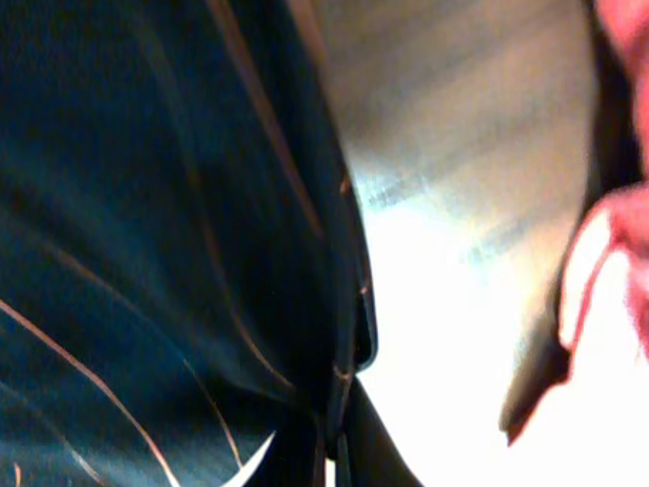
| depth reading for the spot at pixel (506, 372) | 10.3 cm |
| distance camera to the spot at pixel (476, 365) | 10.1 cm |
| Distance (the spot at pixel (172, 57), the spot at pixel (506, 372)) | 9.2 cm |
